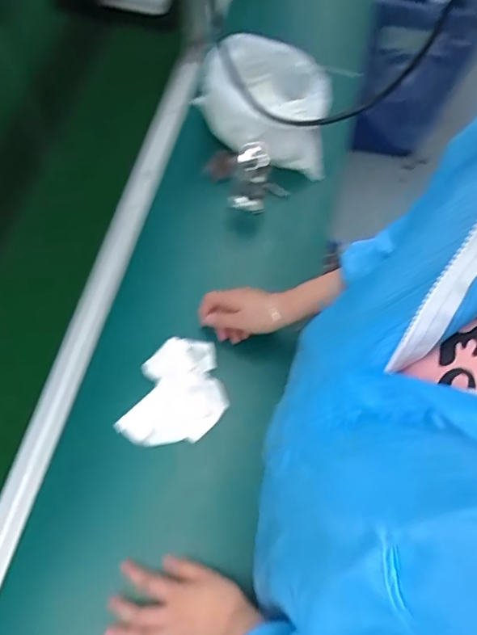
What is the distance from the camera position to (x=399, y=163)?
1.588 metres

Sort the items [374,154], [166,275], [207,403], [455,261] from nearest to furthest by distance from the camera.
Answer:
[455,261], [207,403], [166,275], [374,154]

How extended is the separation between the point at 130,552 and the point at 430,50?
1.276m

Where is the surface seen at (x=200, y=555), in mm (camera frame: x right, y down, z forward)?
(-56, 356, 723)

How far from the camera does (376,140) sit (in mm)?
1509

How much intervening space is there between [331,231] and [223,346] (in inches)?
11.98

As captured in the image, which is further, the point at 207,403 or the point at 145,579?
the point at 207,403

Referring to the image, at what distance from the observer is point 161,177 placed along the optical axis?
0.791 metres

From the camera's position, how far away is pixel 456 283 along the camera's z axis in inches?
9.72

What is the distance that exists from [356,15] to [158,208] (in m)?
0.922

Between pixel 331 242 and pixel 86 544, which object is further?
pixel 331 242

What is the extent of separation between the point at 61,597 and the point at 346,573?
20.95 inches

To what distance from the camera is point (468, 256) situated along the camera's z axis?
244 millimetres

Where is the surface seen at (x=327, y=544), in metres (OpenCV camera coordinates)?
(0.055, 0.140, 0.299)

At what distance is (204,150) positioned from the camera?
0.794 m

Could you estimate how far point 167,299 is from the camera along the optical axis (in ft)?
2.803

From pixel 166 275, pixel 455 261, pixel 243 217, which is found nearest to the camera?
pixel 455 261

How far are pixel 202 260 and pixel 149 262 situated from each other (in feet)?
0.333

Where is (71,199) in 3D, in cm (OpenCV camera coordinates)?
(-47.5, -33.5, 137.8)

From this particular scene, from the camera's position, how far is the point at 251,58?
71.1 centimetres

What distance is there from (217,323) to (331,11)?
3.201 ft

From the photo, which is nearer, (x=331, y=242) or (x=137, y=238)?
(x=137, y=238)

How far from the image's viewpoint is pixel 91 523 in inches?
26.77
